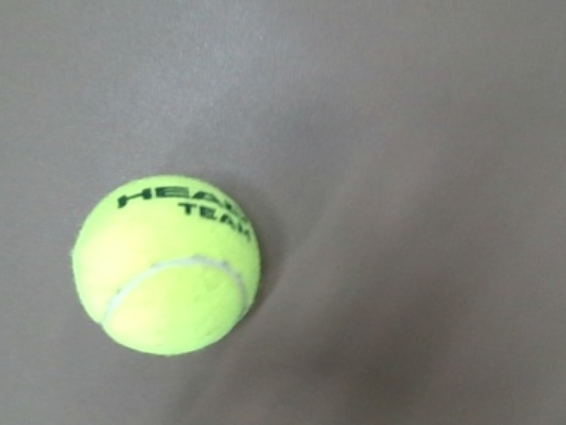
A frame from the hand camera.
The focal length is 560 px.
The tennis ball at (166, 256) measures 6 cm across.
